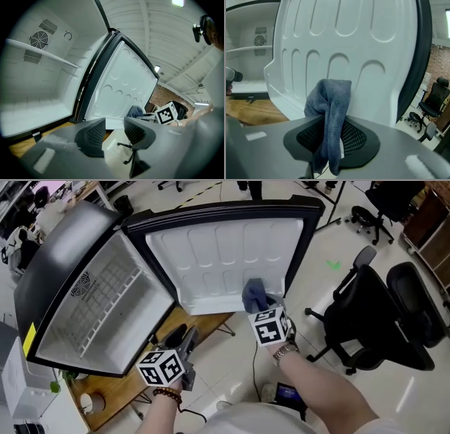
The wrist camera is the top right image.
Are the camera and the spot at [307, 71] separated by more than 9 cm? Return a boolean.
True
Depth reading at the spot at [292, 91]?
Approx. 21.2 cm.
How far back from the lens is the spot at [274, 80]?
Approx. 18.9 cm.
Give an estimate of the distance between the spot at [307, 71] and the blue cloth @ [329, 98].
Approx. 10.1 cm.
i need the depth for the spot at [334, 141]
Approx. 8.6 cm.
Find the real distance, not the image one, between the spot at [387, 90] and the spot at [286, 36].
Approx. 28.1 cm.
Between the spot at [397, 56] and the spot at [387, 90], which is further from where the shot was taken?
The spot at [387, 90].
